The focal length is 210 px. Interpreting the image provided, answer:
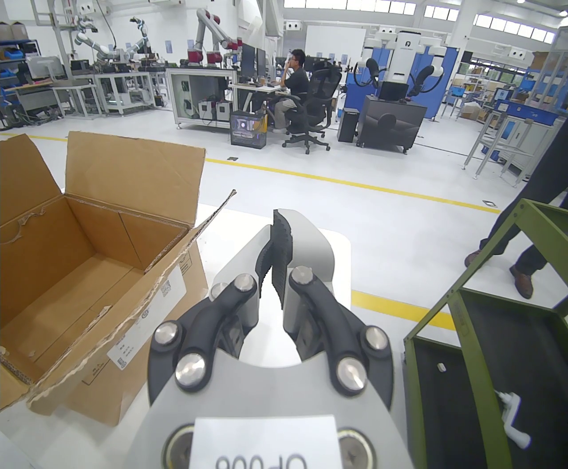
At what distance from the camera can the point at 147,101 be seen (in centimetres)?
433.9

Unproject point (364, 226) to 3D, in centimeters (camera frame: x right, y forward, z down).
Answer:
(68.3, 162.3, 0.0)

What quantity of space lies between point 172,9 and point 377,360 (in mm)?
7643

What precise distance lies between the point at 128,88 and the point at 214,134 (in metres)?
2.561

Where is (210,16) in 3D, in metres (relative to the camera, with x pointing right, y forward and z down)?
(-0.903, 2.772, -2.912)

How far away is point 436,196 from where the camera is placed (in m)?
2.060

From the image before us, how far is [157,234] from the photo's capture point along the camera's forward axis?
36.7 cm

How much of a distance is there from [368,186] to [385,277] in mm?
1179

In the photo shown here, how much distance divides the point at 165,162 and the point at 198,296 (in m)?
0.232

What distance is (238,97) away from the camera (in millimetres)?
2849

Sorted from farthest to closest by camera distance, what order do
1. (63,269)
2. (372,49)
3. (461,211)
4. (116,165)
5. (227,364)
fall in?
1. (372,49)
2. (461,211)
3. (63,269)
4. (116,165)
5. (227,364)

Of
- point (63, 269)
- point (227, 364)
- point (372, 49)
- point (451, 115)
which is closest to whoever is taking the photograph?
point (227, 364)

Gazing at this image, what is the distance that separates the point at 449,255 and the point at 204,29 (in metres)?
4.022

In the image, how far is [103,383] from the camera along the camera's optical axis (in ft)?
0.722

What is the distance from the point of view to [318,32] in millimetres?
5017

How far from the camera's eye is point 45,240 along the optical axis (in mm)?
372

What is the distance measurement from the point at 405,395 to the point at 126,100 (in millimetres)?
5572

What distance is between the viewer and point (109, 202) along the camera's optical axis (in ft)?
1.198

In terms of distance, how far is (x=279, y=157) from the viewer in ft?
8.516

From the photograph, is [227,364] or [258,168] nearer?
[227,364]

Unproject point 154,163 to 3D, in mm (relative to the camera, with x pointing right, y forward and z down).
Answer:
(-194, 337, -101)

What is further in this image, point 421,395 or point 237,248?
point 421,395
